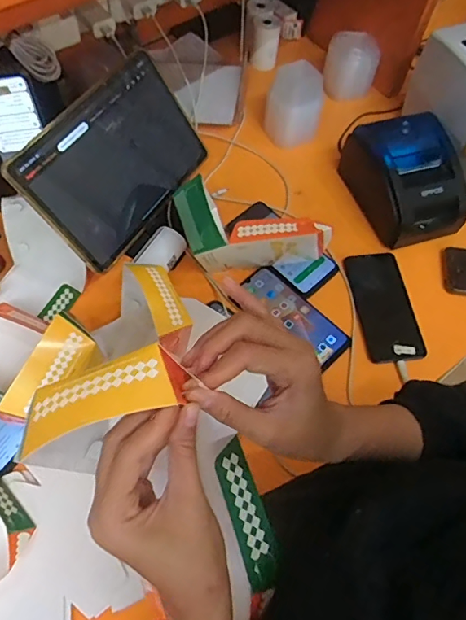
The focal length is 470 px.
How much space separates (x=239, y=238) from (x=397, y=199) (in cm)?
23.4

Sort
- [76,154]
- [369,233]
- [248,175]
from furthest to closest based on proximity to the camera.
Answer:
1. [248,175]
2. [369,233]
3. [76,154]

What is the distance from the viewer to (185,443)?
0.885 ft

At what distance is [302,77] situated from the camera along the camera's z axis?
27.84 inches

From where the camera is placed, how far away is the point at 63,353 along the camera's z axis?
46.0cm

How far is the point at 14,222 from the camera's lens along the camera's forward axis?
0.638 meters

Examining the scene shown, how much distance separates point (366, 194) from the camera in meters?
0.706

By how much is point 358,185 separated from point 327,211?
0.060 meters

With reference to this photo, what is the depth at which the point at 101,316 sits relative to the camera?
648 millimetres

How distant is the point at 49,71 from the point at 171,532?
711 millimetres

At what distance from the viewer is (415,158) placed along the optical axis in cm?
66.5

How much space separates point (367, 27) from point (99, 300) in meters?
0.661

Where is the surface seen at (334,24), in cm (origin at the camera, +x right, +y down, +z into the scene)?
(18.6, -52.5, 85.9)

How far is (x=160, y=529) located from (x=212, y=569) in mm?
39

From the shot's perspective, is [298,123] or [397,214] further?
[298,123]

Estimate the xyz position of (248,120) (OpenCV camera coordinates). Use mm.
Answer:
(26, -323, 794)

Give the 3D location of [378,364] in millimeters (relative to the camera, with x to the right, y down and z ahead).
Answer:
(188, 71, 606)

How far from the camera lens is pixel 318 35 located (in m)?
0.911

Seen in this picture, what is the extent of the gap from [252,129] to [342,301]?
1.146ft

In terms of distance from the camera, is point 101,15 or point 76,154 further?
point 101,15

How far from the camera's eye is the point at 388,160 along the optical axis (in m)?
0.661

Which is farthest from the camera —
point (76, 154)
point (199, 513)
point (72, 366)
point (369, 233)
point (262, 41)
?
point (262, 41)

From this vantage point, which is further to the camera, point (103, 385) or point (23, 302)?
point (23, 302)
